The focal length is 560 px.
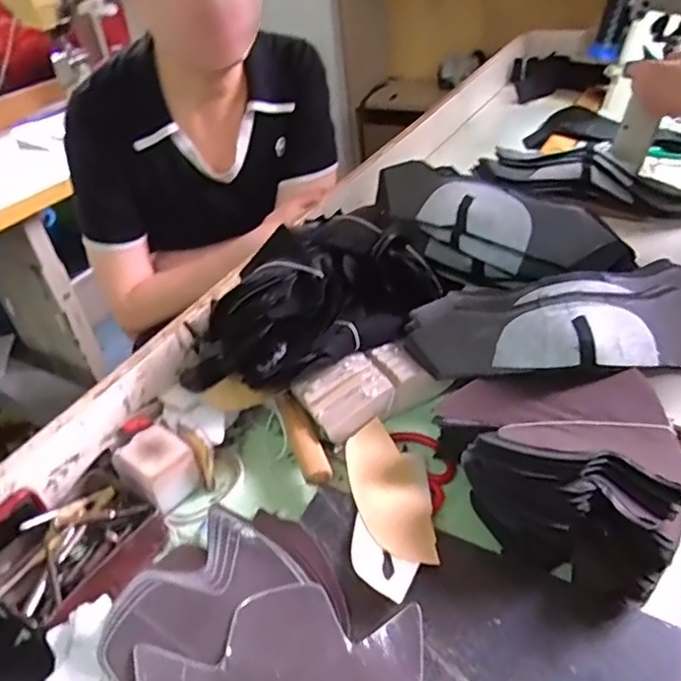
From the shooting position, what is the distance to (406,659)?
1.302 feet

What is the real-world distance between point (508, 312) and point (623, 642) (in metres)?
0.29

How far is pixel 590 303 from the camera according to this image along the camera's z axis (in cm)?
52.7

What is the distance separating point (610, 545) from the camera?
0.43 m

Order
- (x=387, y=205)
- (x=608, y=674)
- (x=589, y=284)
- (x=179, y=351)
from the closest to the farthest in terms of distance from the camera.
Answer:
(x=608, y=674)
(x=589, y=284)
(x=179, y=351)
(x=387, y=205)

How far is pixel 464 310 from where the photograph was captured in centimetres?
58.2

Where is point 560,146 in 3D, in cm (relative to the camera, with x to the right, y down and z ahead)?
(42.1, -37.2, 107.9)

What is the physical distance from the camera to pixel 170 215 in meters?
0.86

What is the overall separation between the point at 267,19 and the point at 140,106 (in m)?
1.50

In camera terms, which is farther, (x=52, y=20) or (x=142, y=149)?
(x=52, y=20)

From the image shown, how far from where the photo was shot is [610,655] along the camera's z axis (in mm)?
394

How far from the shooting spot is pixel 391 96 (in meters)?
2.16

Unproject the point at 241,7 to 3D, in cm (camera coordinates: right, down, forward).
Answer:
(-12.2, -41.0, 69.5)

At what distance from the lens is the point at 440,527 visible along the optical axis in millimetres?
504

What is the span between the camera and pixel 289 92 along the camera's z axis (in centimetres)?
84.0

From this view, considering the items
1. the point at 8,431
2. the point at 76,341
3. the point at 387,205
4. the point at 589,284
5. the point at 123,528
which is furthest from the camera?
the point at 8,431

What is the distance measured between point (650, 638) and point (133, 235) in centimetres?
79.9

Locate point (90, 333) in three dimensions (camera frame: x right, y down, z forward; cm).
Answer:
(-70.2, -2.1, 158.0)

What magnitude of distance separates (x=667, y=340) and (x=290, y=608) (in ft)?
1.40

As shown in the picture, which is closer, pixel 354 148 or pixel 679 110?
pixel 679 110

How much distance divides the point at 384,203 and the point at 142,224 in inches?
14.53

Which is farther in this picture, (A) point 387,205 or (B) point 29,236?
(B) point 29,236

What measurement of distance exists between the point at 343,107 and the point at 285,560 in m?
2.01
